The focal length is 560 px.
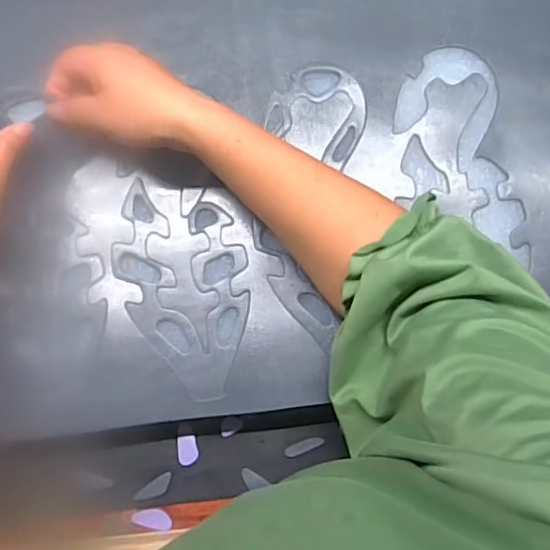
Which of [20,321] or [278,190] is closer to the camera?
[278,190]

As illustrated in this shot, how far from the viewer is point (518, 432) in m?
0.26

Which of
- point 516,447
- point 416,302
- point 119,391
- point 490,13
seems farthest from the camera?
point 490,13

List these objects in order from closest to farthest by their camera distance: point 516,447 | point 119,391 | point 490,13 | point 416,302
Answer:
point 516,447 < point 416,302 < point 119,391 < point 490,13

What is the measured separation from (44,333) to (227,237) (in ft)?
0.52

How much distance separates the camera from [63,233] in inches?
17.58

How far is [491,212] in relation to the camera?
0.45 meters

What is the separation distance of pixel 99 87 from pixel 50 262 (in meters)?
0.14

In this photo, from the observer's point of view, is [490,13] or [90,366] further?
[490,13]

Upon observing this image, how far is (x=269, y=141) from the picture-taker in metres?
0.38

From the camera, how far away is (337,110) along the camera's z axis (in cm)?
46.3

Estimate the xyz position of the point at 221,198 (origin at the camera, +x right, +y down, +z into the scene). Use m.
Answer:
(-0.043, -0.062, 0.454)

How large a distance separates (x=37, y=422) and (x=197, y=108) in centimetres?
25.8

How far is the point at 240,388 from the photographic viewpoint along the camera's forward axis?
0.43m

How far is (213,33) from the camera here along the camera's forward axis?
0.48 meters

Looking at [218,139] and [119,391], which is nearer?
[218,139]

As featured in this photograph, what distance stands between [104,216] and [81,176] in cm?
3.8

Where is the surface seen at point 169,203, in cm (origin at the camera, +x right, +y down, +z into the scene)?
(-8.5, -5.8, 45.4)

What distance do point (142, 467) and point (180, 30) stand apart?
369 mm

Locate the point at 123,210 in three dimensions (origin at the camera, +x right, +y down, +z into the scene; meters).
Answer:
(-0.121, -0.051, 0.450)

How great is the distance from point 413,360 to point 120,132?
24.6cm

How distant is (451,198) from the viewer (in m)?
0.45

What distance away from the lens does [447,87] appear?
46.6cm
